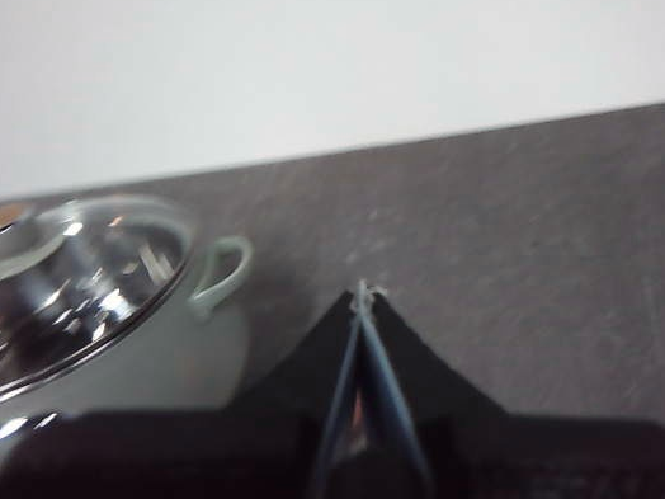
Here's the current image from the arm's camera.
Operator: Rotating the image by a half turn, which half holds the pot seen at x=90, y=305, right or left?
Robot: right
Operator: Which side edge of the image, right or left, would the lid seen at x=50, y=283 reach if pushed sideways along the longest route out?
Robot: right
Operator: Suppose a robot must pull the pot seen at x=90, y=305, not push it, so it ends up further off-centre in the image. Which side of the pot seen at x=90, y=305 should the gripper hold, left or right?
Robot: left
